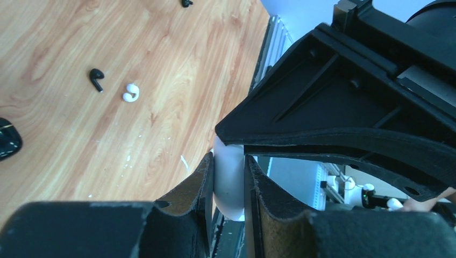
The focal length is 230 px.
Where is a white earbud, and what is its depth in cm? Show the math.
Position in the image: (132, 88)
Endpoints: (128, 101), (135, 85)
Size in the image = √((135 − 128)² + (101 − 85)²) = 17 px
Actual size ≈ 2.7 cm
Depth = focal length × actual size ÷ size in the image = 230 × 2.7 ÷ 17 = 36.5 cm
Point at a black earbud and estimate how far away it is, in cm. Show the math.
Position in the image: (95, 74)
Endpoints: (96, 69), (96, 89)
Size in the image = 89 − 69 = 20 px
Actual size ≈ 2.7 cm
Depth = focal length × actual size ÷ size in the image = 230 × 2.7 ÷ 20 = 31.1 cm
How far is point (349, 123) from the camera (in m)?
0.12
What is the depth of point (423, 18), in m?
0.12
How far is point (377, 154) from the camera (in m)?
0.13
